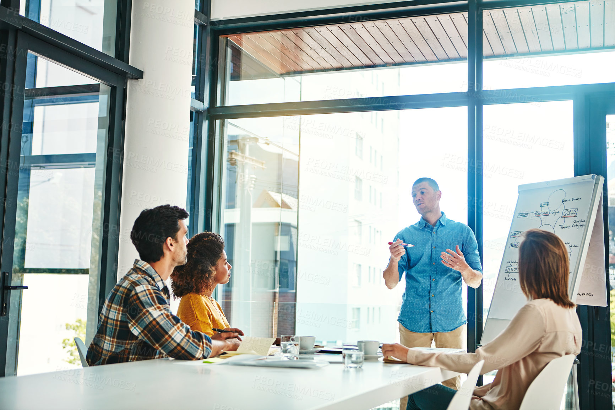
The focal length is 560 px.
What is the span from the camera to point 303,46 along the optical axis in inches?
185

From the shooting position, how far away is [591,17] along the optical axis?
12.8ft

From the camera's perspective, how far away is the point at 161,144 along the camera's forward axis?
4.05m

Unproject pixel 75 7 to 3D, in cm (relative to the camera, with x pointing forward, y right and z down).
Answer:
(365, -153, -129)

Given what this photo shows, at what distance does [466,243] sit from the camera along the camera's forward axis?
372 cm

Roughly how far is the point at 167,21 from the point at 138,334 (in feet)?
9.44

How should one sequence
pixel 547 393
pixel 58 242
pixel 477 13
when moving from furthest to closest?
pixel 477 13 → pixel 58 242 → pixel 547 393

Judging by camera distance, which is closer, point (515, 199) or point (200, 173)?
point (515, 199)

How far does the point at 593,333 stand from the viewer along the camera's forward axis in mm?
3551

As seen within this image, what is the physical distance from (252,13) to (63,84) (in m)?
1.80

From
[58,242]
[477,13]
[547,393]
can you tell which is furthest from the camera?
[477,13]

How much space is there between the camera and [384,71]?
4.38 meters

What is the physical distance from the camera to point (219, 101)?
4793 millimetres

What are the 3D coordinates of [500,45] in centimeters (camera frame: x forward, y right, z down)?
(409, 142, -117)

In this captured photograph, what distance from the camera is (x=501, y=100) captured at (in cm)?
397

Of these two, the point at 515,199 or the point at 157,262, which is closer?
the point at 157,262

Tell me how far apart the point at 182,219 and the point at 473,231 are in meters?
2.33

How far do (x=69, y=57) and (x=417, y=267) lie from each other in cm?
263

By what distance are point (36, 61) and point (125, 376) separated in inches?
94.1

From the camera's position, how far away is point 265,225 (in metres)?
4.63

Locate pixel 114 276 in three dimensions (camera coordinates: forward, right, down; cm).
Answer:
(393, -137, 51)

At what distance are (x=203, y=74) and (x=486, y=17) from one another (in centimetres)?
231

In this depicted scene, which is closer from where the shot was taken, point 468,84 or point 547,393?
point 547,393
